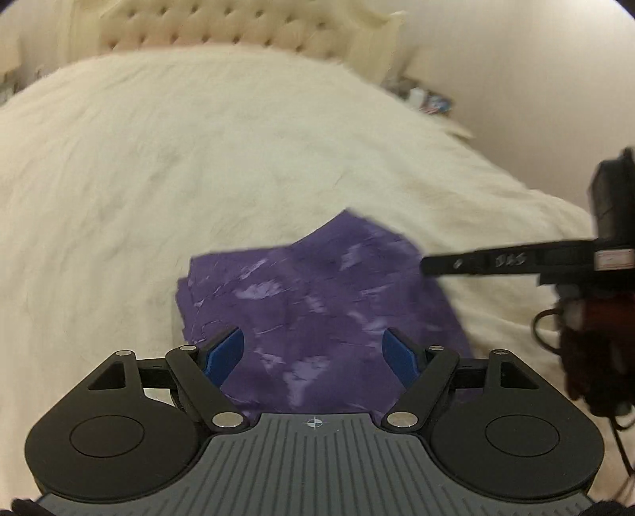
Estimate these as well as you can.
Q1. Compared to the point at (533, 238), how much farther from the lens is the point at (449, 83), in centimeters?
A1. 99.2cm.

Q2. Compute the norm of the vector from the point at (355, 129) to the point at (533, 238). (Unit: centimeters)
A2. 36.9cm.

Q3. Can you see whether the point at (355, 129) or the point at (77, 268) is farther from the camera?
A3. The point at (355, 129).

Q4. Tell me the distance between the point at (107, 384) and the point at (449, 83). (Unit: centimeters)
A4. 187.1cm.

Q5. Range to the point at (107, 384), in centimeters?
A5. 7.1cm.

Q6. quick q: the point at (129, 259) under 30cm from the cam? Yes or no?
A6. Yes.

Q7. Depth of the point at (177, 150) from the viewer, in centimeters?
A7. 34.1cm.

